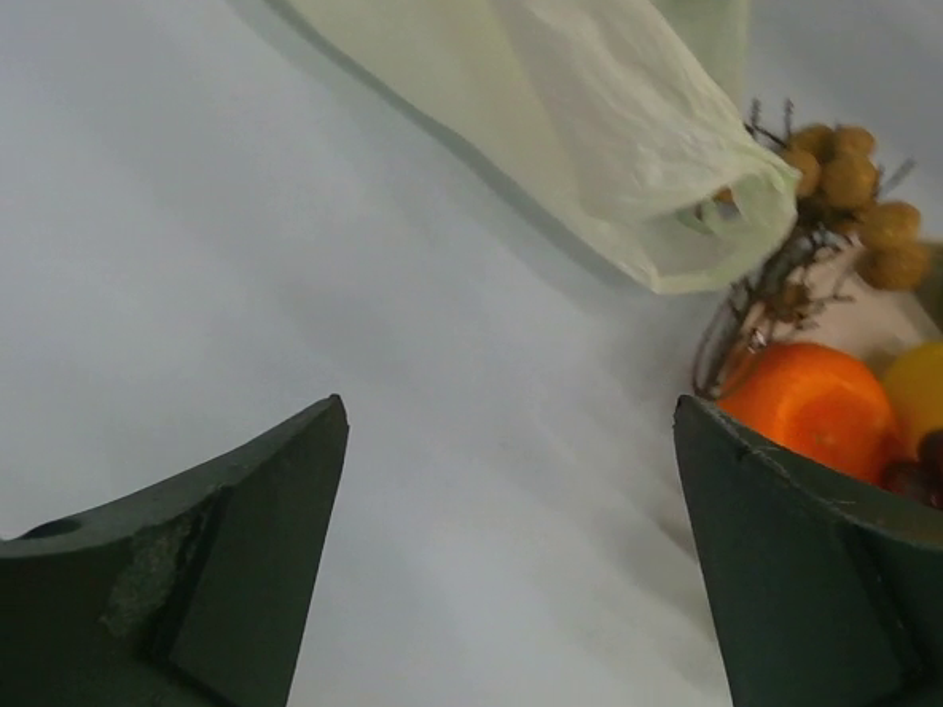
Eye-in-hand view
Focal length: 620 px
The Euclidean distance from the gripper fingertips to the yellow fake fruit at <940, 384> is 226 millimetres.
